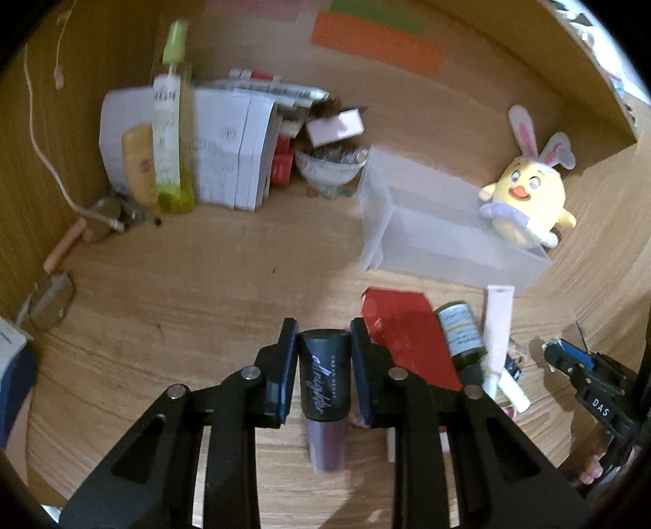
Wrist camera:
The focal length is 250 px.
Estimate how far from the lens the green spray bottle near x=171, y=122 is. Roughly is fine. Approximately 18 cm.
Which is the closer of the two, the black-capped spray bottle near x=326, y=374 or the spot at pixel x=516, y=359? The black-capped spray bottle near x=326, y=374.
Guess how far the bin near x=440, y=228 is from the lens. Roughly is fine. Approximately 21 cm.
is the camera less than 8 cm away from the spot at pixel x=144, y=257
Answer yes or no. No.
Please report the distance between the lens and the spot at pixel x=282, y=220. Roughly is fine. Approximately 28 cm.
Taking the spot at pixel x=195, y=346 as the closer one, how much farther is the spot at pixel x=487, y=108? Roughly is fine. Approximately 16 cm.
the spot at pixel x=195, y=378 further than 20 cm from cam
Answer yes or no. No.
